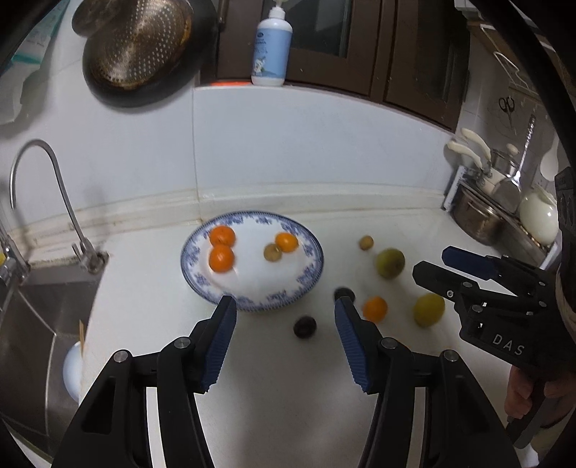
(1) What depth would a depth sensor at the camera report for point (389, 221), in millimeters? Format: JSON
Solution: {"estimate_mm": 471}
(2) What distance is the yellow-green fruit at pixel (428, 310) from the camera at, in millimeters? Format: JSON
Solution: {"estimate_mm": 242}
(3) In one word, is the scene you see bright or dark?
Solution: Bright
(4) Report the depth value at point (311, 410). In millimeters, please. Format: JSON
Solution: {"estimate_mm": 174}
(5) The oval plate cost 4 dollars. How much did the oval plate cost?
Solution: The oval plate cost 4 dollars.
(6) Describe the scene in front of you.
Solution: You are looking at a pale kitchen counter with a blue-and-white oval plate and several round, fruit-like items on and around it. A metal faucet and sink are on the left, while pots and utensils stand on the right. Your black gripper fingers reach in from the bottom, and a pan hangs above the counter.
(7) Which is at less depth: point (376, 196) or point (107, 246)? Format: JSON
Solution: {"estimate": "point (107, 246)"}
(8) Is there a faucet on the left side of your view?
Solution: Yes, there is.
